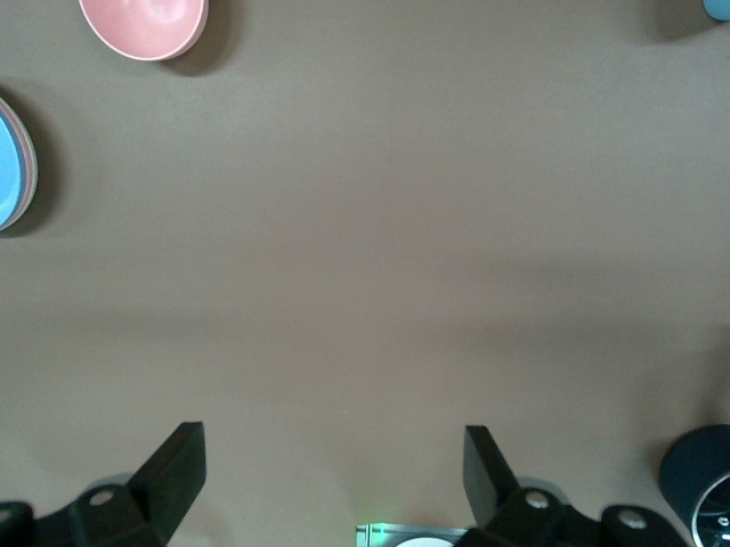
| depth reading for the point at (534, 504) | 10.2 centimeters |
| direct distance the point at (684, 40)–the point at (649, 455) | 53.9 centimeters |
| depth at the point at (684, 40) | 48.9 centimeters |
